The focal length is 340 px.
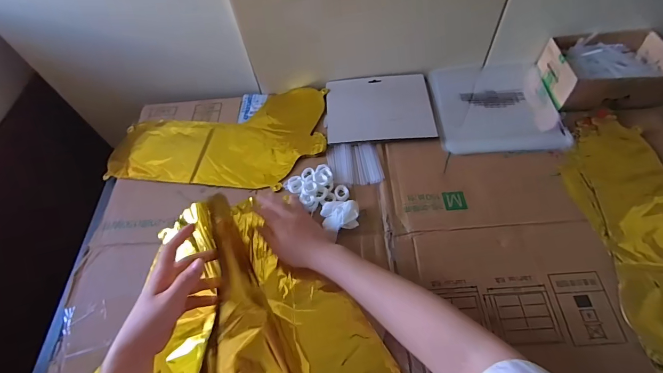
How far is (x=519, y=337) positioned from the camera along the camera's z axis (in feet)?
1.461

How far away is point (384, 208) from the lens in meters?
0.548

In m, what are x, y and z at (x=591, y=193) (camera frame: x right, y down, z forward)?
(0.407, 0.010, 0.536)

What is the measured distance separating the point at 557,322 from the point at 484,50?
1.633 ft

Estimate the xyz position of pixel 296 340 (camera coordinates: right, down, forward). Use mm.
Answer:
(-47, 208, 461)

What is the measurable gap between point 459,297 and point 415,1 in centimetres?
47.5

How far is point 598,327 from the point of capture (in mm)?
444

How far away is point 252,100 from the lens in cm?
70.9

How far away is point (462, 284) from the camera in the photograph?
480 millimetres

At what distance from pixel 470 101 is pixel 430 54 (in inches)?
4.80

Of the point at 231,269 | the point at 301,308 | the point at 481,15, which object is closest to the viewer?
the point at 231,269

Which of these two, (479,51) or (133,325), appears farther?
(479,51)

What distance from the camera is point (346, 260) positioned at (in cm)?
43.2

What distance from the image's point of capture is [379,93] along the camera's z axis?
0.673 meters

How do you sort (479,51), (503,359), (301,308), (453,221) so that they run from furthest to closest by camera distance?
(479,51), (453,221), (301,308), (503,359)

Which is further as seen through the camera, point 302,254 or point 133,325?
point 302,254

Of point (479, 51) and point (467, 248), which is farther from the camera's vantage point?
point (479, 51)

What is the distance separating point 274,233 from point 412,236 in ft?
0.678

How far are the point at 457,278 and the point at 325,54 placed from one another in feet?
1.593

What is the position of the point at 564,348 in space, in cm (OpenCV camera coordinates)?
(29.6, 20.6, 43.4)

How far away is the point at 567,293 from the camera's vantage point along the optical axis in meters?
0.466

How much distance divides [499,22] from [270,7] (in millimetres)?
426

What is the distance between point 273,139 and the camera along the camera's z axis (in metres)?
0.638
